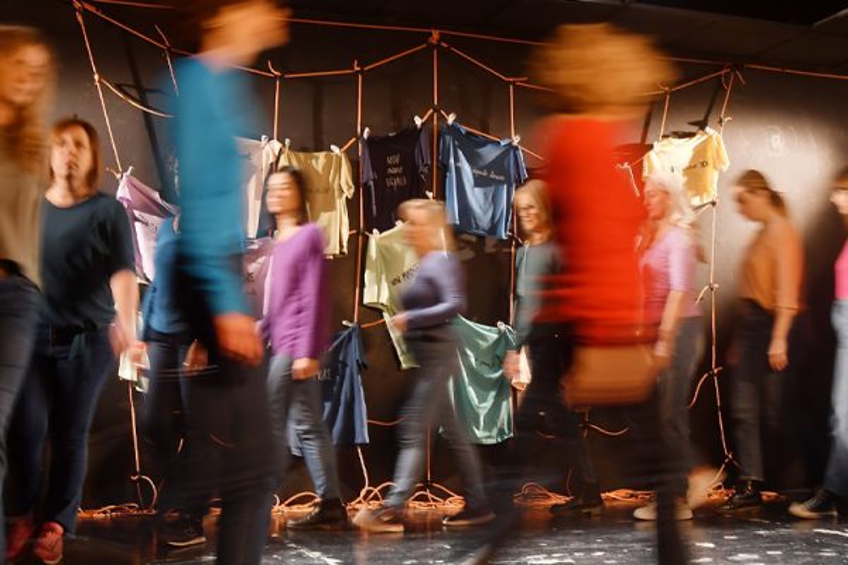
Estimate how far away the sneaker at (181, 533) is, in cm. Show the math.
Opposite edges: (162, 537), (206, 537)
Physical span across the view: about 15.9 cm
Span in pixels = 206 - 162 = 44 px
Focal length: about 870 px
Distance from the camera = focal length * physical span / span in pixels = 870 * 15.9 / 44 = 314.4 cm
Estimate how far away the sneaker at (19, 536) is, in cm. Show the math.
Opposite edges: (18, 516), (17, 560)
Physical span across the view: about 14.6 cm
Span in pixels = sqrt((18 - 17)^2 + (560 - 516)^2) = 44 px
Distance from the camera = focal length * physical span / span in pixels = 870 * 14.6 / 44 = 288.7 cm
